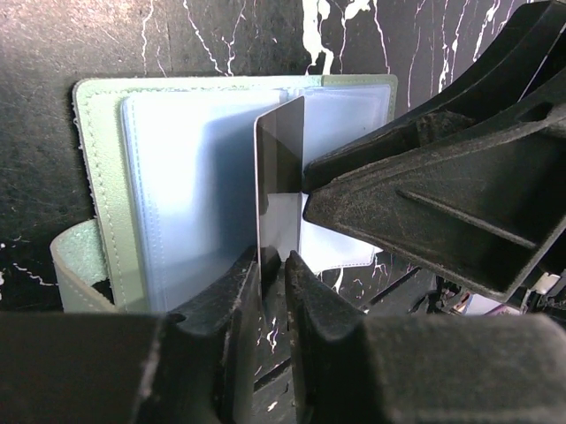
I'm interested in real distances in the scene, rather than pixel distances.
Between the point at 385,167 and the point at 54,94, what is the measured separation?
0.10 m

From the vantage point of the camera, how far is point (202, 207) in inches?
5.14

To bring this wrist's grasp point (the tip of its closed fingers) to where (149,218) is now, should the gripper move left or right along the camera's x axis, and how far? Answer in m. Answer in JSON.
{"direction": "left", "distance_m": 0.041}

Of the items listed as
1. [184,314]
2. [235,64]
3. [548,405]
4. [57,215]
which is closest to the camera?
[548,405]

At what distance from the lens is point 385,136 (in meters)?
0.15

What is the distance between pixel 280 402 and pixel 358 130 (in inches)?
6.91

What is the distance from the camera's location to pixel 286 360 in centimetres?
21.2

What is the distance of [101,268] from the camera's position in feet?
0.37

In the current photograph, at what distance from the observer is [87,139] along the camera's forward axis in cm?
10.0

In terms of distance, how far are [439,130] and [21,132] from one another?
0.15 meters

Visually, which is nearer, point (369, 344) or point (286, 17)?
point (369, 344)

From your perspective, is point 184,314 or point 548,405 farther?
point 184,314

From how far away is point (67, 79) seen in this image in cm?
9.3

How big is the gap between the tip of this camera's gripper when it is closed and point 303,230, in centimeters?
3.0

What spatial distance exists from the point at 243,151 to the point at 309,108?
3.8 centimetres

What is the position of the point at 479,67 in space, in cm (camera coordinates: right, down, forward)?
(8.5, -6.2, 14.4)

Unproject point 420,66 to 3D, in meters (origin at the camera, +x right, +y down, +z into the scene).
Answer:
(0.088, -0.091, 0.211)

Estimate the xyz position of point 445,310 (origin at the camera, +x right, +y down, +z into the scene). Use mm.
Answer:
(184, 105, 376)

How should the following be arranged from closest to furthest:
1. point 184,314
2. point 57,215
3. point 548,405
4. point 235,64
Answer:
1. point 548,405
2. point 184,314
3. point 57,215
4. point 235,64

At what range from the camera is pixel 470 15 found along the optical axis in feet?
0.77

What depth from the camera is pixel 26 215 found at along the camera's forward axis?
0.316 ft

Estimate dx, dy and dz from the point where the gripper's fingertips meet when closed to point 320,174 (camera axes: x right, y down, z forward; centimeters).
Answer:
(2.2, -3.7, 0.8)

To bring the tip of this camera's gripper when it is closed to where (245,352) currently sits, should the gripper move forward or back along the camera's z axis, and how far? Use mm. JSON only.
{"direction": "back", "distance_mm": 61}

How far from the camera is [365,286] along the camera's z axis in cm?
24.8

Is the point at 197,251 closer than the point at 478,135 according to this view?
No

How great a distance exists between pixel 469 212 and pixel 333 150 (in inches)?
2.51

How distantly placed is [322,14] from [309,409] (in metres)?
0.15
